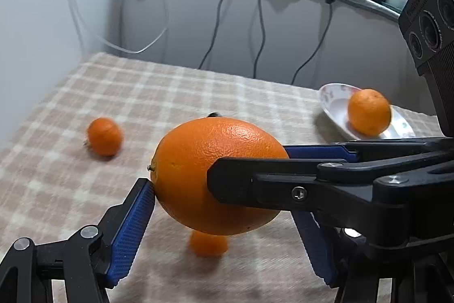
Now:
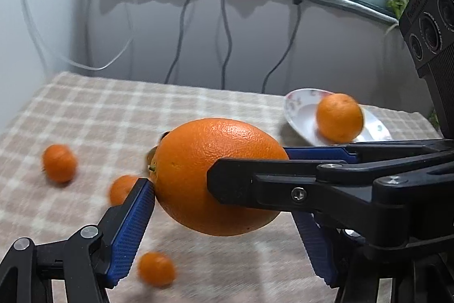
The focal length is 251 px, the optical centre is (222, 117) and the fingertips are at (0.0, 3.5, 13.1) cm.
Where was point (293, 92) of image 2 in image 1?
[326, 86]
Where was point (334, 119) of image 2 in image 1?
[365, 112]
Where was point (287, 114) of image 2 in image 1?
[323, 105]
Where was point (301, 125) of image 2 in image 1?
[334, 117]
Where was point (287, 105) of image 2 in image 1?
[322, 97]
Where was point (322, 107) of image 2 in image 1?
[354, 101]
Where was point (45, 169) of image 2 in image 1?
[88, 142]
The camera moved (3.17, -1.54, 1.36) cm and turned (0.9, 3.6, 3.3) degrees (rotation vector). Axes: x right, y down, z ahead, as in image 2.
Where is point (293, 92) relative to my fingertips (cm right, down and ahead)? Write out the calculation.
In image 1: (326, 86)
Lens distortion: too large to triangulate
Estimated depth ≈ 36.6 cm
Right of the camera ≈ 10.7 cm
Down from the camera ≈ -3.6 cm
From the fingertips = (right, down, depth) - fingertips = (10.7, -3.6, 36.6) - (0.0, 3.5, 13.1) = (10.7, -7.1, 23.5) cm
Between the fingers? no
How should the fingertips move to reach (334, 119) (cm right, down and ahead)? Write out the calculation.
In image 1: (365, 112)
Lens distortion: too large to triangulate
Estimated depth ≈ 30.1 cm
Right of the camera ≈ 14.5 cm
Down from the camera ≈ 0.3 cm
From the fingertips = (right, down, depth) - fingertips = (14.5, 0.3, 30.1) - (0.0, 3.5, 13.1) = (14.5, -3.2, 17.0) cm
Between the fingers? no
